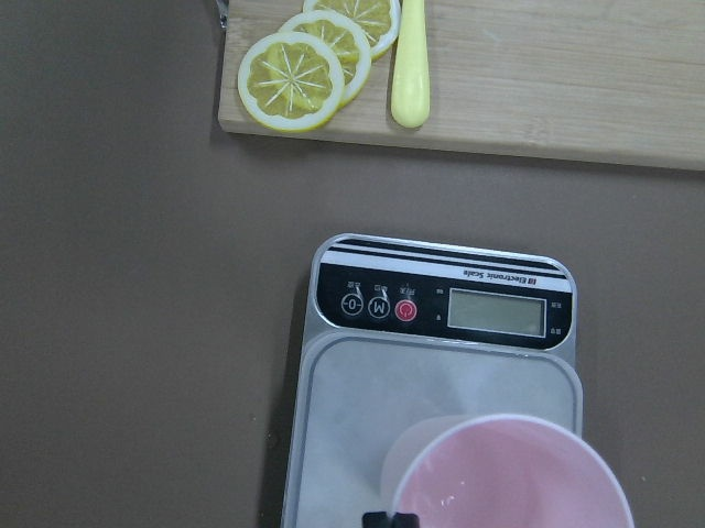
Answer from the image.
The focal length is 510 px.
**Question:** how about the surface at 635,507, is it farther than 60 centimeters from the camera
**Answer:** Nope.

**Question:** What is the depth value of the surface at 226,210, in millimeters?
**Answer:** 301 millimeters.

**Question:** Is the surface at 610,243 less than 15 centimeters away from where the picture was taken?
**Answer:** Nope.

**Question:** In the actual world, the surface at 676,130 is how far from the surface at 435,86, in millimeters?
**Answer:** 150 millimeters.

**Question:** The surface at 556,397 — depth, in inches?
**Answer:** 10 inches.

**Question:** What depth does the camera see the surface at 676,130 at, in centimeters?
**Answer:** 31 centimeters.

